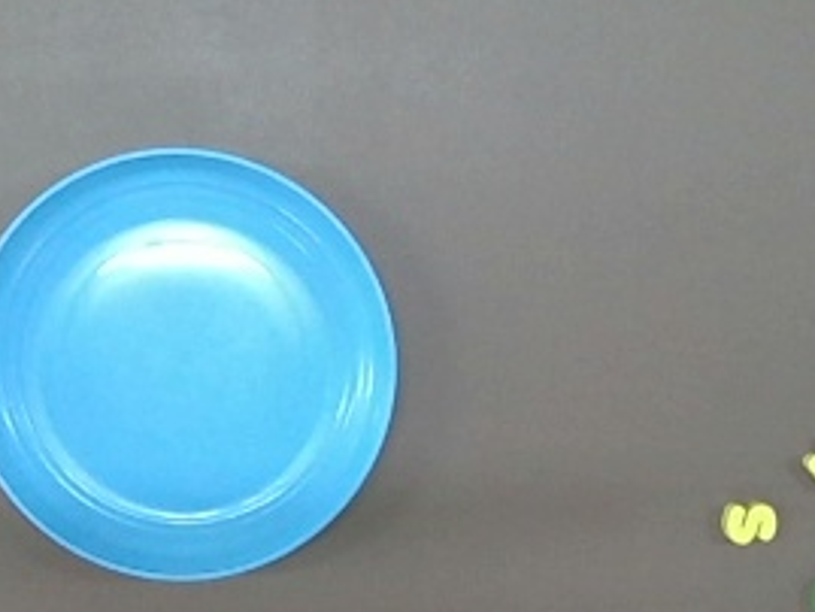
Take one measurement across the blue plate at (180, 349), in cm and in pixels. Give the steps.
Real span ≈ 19.7 cm
Opposite edges: (180, 149), (180, 580)
Span in the image = 580 - 149 = 431 px
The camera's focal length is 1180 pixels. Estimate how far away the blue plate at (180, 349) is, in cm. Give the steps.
Distance from the camera = focal length * real span / span in the image = 1180 * 19.7 / 431 = 53.9 cm
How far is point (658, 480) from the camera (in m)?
0.57
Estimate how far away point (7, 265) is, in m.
0.54
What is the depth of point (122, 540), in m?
0.56
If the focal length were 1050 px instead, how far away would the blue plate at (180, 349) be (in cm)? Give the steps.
Distance from the camera = focal length * real span / span in the image = 1050 * 19.7 / 431 = 48.0 cm
